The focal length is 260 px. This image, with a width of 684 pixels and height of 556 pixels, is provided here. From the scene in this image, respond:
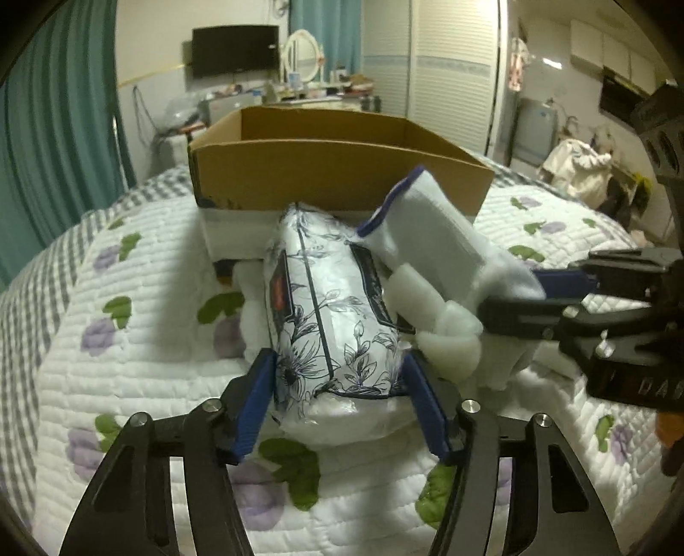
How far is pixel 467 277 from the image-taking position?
0.388ft

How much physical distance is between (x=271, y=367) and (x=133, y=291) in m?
0.18

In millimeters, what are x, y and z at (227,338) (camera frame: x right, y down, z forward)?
(-78, 35, 170)

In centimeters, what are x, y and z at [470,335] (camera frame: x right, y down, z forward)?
(5.5, 2.0, 10.0)

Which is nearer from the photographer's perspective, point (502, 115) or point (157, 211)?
point (157, 211)

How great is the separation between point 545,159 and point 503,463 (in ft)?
11.11

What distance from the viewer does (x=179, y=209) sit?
0.26m

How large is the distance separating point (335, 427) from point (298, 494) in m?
0.06

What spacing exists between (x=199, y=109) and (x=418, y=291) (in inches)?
70.97

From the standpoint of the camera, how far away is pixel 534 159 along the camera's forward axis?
217.5 cm

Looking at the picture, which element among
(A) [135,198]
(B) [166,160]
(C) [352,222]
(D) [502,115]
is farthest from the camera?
(D) [502,115]

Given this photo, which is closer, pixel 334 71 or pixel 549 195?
pixel 549 195

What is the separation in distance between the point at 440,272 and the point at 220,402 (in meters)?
0.11

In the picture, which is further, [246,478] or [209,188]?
[209,188]

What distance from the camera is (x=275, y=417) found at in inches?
4.00

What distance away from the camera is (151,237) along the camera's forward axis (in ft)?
0.75

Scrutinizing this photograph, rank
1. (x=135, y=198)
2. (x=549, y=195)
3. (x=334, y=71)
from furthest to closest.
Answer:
(x=334, y=71)
(x=549, y=195)
(x=135, y=198)

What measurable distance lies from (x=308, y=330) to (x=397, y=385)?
42 mm

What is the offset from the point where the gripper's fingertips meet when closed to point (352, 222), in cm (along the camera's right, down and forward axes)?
(0.8, -7.7, 3.8)

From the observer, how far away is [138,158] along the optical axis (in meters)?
1.27

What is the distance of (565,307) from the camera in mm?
78

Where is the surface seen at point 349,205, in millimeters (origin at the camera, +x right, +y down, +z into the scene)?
(6, -52, 160)

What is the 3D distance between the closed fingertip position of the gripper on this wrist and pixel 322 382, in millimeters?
43

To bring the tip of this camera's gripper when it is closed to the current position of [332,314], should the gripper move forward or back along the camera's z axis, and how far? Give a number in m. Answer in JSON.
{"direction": "back", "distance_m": 0.031}

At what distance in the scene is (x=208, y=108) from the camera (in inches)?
46.41

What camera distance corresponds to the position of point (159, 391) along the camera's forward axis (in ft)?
0.44

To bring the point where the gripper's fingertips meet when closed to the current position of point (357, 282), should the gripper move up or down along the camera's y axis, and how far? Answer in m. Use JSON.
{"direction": "up", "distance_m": 0.037}
